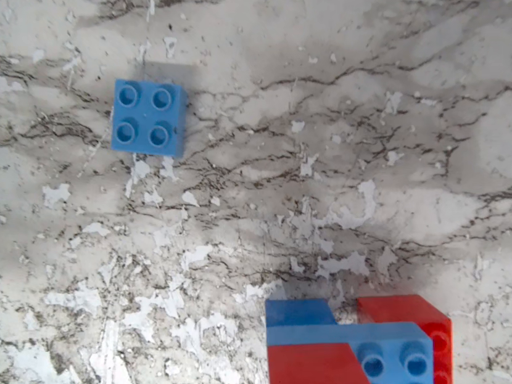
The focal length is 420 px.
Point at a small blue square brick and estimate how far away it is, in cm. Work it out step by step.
Pixel: (148, 104)
Endpoints: (112, 114), (183, 121)
Size in the image = sqrt((183 - 112)^2 + (121 - 114)^2) = 71 px
True size ≈ 3.4 cm
Distance = focal length * true size / size in the image = 420 * 3.4 / 71 = 20.1 cm
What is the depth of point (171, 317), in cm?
22.6
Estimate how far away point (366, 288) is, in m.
0.217
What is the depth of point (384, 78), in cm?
20.8
